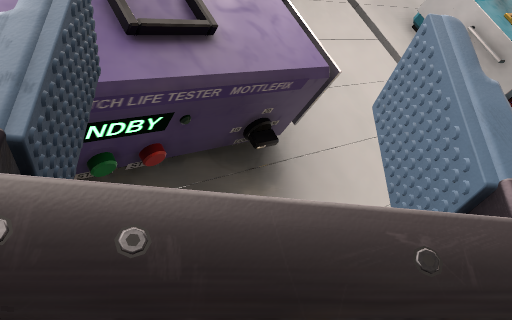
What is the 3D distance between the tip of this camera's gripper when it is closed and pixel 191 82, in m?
0.232

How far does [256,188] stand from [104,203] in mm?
422

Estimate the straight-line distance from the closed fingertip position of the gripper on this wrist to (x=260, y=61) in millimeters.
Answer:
285

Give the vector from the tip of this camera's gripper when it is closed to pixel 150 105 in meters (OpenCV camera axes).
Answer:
(-0.077, -0.008, 0.214)

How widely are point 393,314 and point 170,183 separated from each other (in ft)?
1.261

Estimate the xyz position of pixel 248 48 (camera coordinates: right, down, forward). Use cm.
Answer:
(-0.7, -9.9, 41.0)

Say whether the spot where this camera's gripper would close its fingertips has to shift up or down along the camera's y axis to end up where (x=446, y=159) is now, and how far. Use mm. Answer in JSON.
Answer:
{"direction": "down", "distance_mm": 32}

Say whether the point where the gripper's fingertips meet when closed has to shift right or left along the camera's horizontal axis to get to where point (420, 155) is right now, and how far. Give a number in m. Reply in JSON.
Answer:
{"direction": "right", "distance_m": 0.041}

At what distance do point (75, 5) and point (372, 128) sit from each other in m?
0.602

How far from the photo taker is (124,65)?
0.323 m

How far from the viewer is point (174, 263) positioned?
0.062 m

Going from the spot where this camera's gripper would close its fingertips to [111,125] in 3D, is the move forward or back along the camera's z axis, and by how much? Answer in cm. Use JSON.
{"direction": "forward", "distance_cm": 20.9}

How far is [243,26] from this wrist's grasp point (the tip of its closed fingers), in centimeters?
31.2

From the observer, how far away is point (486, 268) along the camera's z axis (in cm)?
7.1

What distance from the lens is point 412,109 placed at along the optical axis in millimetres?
120

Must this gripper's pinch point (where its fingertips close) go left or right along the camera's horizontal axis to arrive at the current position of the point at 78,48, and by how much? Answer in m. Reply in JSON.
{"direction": "left", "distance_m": 0.040}

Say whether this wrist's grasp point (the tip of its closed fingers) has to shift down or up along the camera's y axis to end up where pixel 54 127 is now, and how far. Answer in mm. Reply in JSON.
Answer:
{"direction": "down", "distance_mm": 25}

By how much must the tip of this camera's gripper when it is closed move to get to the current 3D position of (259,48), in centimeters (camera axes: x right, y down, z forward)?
(0.4, -6.9, 29.1)

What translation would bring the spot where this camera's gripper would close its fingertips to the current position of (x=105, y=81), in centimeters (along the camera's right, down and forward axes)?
(-9.9, -2.0, 17.9)

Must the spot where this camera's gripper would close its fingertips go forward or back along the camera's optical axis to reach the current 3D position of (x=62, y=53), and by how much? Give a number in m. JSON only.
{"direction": "back", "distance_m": 0.035}
